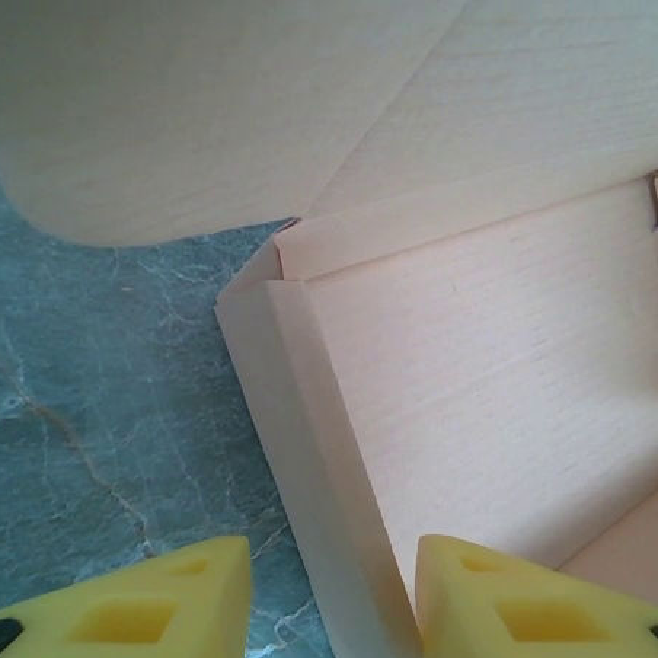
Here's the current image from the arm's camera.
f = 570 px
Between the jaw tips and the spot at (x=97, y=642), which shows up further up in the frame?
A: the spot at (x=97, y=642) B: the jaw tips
B: the jaw tips

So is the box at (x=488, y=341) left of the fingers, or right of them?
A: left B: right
B: right

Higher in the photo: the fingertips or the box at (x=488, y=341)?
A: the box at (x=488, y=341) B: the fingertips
A: the box at (x=488, y=341)

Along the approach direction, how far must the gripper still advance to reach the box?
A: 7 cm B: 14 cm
A: 7 cm

